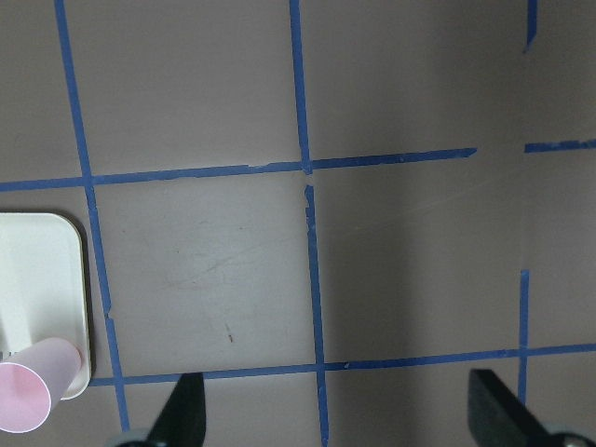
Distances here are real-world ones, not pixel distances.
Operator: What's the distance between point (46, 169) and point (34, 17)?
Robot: 15.6 cm.
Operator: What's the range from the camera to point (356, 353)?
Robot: 51.2 cm.
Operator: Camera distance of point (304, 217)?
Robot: 48.2 cm.
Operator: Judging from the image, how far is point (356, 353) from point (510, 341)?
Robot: 18.3 cm.
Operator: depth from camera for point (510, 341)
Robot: 51.0 cm.
